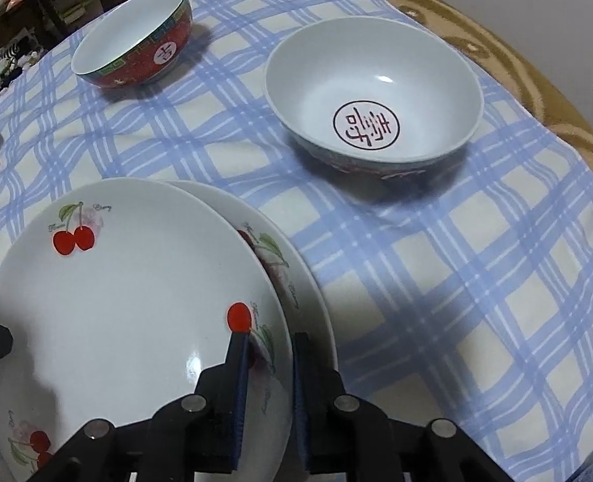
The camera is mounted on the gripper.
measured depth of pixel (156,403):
12.9 centimeters
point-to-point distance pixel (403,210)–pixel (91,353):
18.8 centimeters
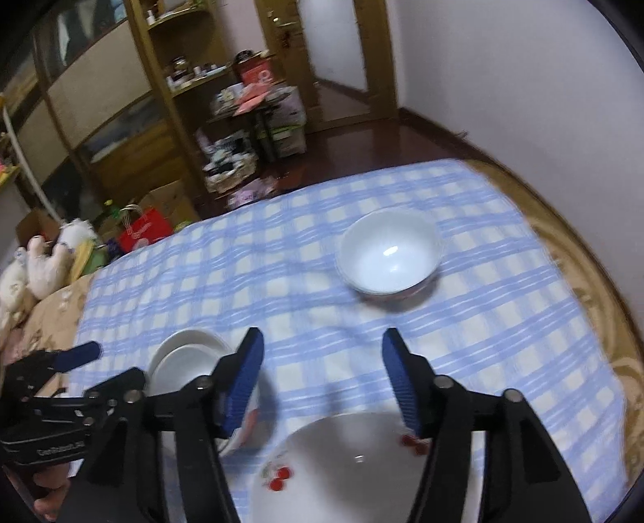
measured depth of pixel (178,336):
22.3 centimeters
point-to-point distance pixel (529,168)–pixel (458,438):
134.3 centimeters
